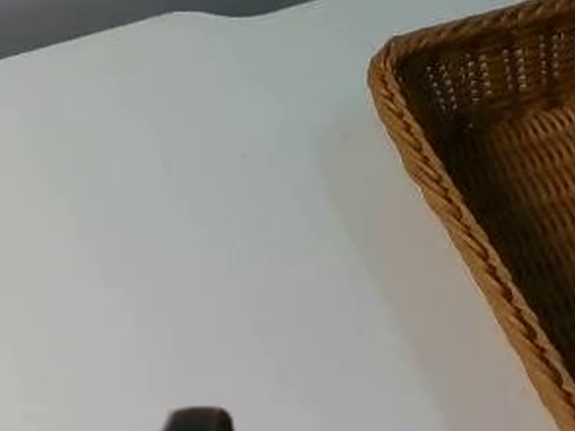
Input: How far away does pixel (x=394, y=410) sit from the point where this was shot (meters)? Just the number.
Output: 0.565
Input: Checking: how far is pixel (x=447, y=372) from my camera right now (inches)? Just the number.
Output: 22.7
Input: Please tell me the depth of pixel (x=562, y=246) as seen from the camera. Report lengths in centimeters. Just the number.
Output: 61.4
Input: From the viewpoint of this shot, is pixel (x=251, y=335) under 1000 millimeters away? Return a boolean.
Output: True
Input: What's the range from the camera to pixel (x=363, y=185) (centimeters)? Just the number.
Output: 66.5
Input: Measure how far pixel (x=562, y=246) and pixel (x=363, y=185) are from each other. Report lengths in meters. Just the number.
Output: 0.114
